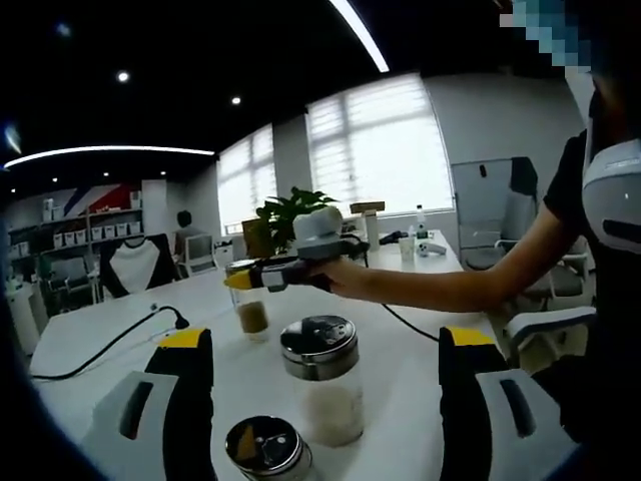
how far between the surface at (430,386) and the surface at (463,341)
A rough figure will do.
Around 163 millimetres.
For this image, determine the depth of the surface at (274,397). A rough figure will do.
Around 192 millimetres.
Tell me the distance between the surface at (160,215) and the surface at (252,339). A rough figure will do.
Around 5042 millimetres.
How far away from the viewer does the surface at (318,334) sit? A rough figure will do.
Around 129 millimetres.
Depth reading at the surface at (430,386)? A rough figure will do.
Around 174 millimetres.
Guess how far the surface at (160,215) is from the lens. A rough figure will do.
Around 3692 millimetres.
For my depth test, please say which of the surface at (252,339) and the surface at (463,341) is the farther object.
The surface at (252,339).
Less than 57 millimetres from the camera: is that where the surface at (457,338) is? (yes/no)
No.
